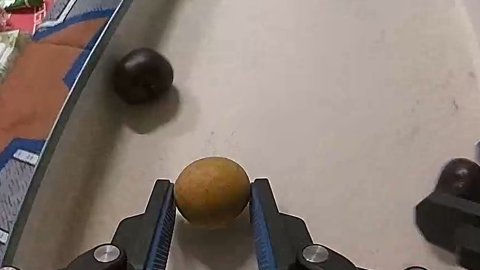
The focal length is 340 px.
Pushing the tan round fruit at (211, 192) to the white tray at (319, 33) moves it, in depth from the camera, farther
compared to the tan round fruit at (211, 192), the white tray at (319, 33) is more to the right in this shot.
Vertical direction in the photo, the white tray at (319, 33) to the tan round fruit at (211, 192): down.
